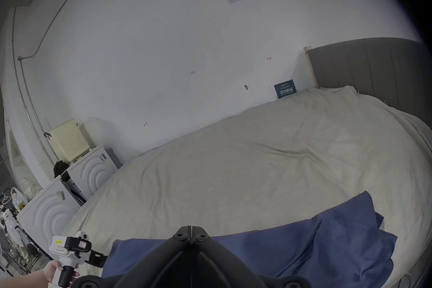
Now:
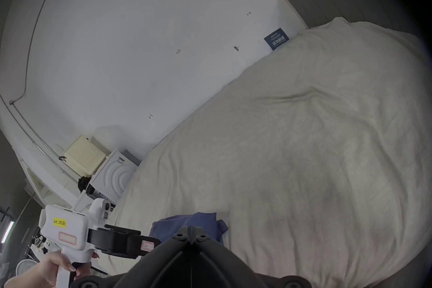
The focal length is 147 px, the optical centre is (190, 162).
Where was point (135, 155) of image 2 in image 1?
[118, 157]
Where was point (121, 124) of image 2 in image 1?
[115, 122]
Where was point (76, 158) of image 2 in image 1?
[60, 140]
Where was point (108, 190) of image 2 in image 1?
[83, 183]
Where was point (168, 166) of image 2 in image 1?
[153, 180]
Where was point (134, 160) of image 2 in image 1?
[116, 161]
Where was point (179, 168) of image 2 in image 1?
[165, 186]
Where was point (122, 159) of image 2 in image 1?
[104, 157]
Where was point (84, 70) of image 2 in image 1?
[99, 57]
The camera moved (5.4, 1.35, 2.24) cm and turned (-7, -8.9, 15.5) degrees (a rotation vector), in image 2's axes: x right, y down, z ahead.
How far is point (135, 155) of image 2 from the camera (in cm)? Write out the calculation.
Match in image 1: (118, 157)
Lens distortion: too large to triangulate
Depth ≈ 179.9 cm
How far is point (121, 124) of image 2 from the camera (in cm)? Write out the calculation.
Match in image 1: (115, 122)
Lens distortion: too large to triangulate
Depth ≈ 150.4 cm
